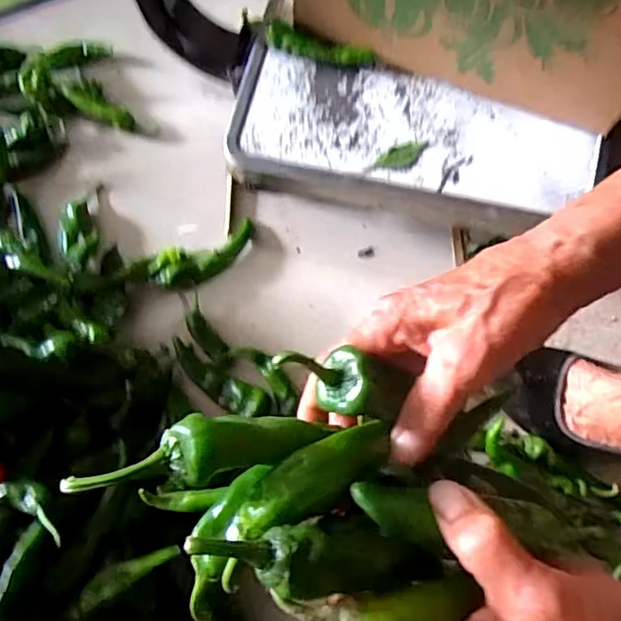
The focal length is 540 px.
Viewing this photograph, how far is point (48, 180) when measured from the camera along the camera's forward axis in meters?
0.625

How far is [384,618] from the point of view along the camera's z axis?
212 millimetres

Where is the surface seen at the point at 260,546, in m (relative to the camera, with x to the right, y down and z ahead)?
(-0.019, 0.090, 0.207)

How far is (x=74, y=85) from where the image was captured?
0.620 m

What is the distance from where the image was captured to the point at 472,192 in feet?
1.569

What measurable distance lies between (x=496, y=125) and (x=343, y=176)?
14.6cm

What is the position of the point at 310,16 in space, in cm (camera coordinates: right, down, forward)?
(0.0, -27.0, 50.0)

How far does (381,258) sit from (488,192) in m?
0.131

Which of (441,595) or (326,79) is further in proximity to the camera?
(326,79)

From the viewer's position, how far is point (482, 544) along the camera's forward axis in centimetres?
21.7

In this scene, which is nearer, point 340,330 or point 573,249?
point 573,249

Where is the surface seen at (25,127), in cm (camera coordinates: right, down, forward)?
(-32.0, -20.5, 61.0)

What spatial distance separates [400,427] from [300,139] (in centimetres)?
32.7

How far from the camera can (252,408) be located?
20.18 inches

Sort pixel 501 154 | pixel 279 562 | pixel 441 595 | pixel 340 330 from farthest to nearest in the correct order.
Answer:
pixel 340 330, pixel 501 154, pixel 441 595, pixel 279 562

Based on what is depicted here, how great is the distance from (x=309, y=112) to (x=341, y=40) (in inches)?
2.94

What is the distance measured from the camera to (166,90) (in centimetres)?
64.3

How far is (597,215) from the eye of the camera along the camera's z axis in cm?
24.3

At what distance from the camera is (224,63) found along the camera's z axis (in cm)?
59.2

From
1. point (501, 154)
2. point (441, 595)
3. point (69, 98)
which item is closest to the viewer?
point (441, 595)

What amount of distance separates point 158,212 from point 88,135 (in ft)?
0.403

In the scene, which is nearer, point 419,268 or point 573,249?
point 573,249

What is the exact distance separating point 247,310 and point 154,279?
4.04 inches
